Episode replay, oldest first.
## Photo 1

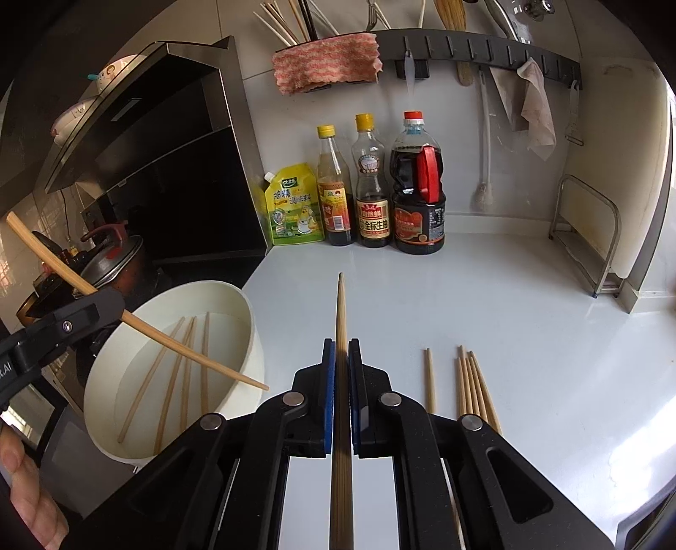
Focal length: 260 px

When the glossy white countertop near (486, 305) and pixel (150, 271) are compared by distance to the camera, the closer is the glossy white countertop near (486, 305).
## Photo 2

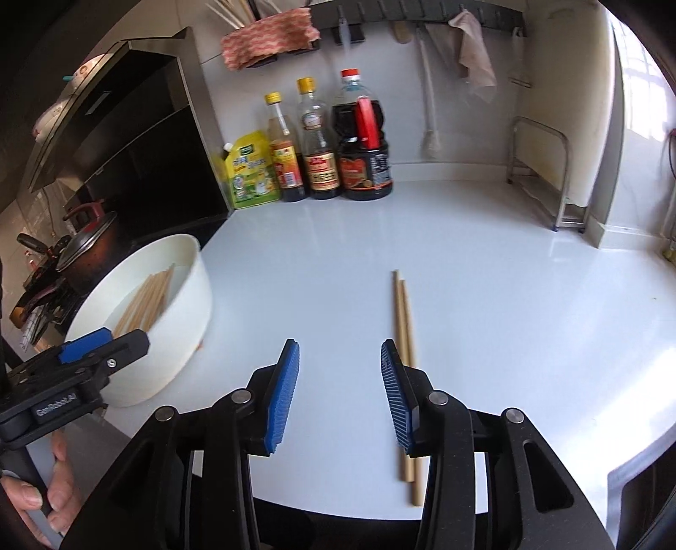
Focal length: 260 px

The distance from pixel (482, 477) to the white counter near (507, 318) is one hundred sixty-seven millimetres.
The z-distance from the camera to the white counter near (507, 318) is two hundred thirty-seven millimetres.
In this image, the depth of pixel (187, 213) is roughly five hundred eighty-three millimetres.
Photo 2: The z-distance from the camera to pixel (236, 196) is five hundred seventy-eight millimetres.
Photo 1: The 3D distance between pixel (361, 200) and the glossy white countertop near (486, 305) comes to two hundred eighty-seven millimetres.
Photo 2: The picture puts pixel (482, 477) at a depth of one hundred thirty-six millimetres.
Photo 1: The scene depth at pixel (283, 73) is three hundred ten millimetres.
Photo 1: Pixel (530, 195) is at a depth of four hundred twenty-six millimetres.
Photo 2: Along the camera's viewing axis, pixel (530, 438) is fifty-one millimetres out.
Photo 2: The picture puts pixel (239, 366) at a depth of two hundred fifty-eight millimetres.
